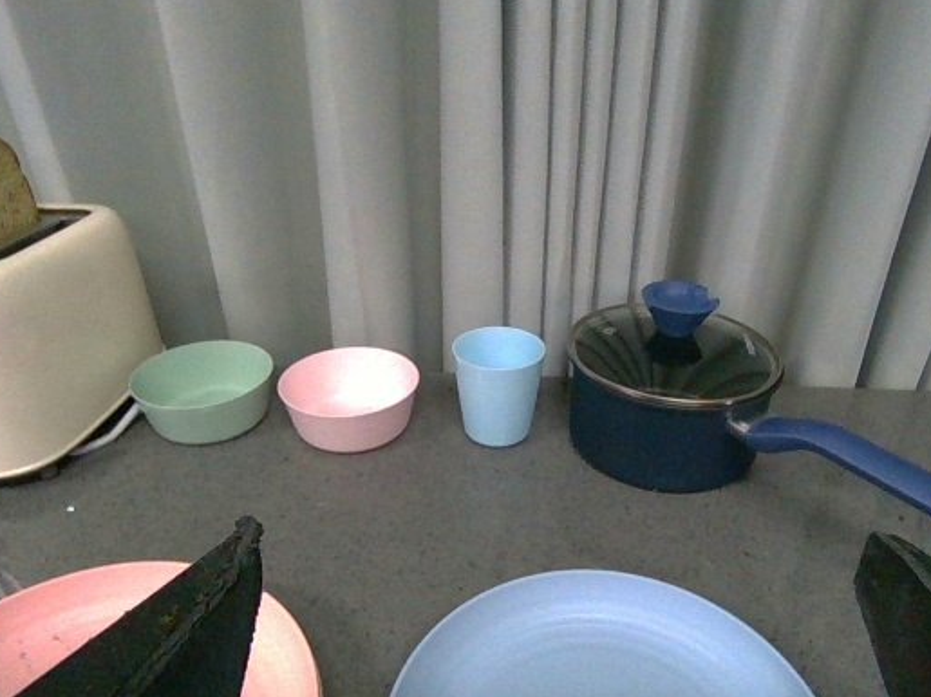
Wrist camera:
Operator: move needed by the fingertips to reach the light blue plate at x=579, y=690, gripper frame
Robot: Right: 3.8 cm / down: 26.8 cm / forward: 18.2 cm.
